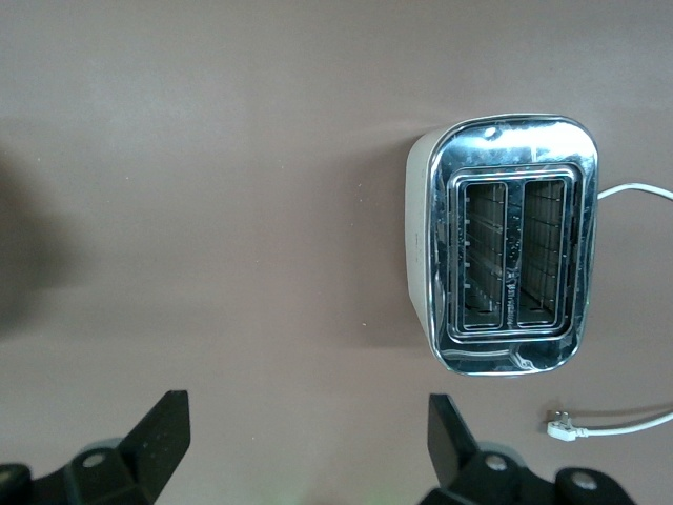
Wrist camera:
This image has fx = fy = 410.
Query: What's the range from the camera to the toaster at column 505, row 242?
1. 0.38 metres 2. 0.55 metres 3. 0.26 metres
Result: 1
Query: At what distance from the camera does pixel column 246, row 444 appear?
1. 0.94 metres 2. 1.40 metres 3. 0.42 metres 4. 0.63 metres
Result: 4
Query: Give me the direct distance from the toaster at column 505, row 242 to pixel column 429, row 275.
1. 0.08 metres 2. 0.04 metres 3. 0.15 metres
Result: 1
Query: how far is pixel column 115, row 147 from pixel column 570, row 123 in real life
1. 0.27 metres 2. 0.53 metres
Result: 2
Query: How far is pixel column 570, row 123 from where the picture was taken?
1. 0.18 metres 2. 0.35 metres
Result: 2
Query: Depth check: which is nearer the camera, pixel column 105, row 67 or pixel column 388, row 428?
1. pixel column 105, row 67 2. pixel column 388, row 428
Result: 1
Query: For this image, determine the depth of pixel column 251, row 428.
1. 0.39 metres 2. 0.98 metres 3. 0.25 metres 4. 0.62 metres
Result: 4
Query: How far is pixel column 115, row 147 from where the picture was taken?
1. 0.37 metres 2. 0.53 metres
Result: 2
